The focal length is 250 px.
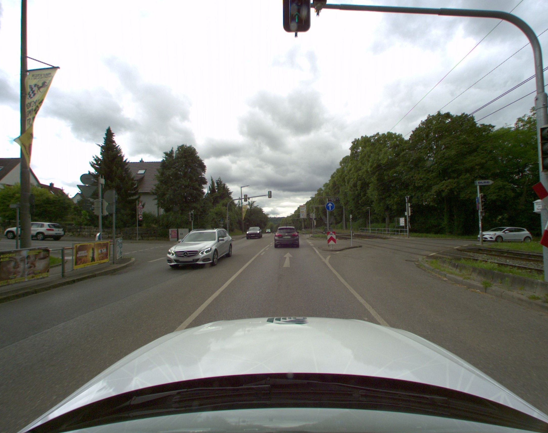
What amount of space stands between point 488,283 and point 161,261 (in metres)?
12.3

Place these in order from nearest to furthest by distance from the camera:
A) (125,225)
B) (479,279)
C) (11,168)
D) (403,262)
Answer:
(479,279), (403,262), (125,225), (11,168)

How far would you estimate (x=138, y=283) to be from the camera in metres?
7.43

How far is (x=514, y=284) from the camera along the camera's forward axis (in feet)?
16.4

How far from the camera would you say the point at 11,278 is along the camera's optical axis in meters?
6.63

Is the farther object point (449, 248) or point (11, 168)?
point (11, 168)

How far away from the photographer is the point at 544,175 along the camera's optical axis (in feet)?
92.4

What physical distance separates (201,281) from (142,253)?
36.3ft

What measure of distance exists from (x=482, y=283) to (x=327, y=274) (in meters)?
3.80

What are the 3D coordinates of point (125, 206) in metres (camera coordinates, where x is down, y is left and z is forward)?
(-1.06, 17.35, 29.53)

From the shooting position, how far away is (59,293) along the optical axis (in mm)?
6596

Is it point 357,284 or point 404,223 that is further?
point 404,223

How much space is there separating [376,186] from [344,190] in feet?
50.4

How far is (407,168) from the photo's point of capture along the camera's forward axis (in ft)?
91.5

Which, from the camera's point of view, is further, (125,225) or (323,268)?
(125,225)

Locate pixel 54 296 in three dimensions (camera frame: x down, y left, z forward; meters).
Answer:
(1.99, 5.51, 6.34)

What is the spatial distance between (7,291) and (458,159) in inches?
1316

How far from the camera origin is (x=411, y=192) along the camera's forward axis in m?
28.6

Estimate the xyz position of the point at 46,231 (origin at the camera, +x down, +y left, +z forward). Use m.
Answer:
(1.41, 20.67, 23.23)

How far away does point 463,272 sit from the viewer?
6.44 m

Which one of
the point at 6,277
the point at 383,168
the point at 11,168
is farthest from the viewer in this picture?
the point at 11,168

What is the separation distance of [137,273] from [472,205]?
105 ft

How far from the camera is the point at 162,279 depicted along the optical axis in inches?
308
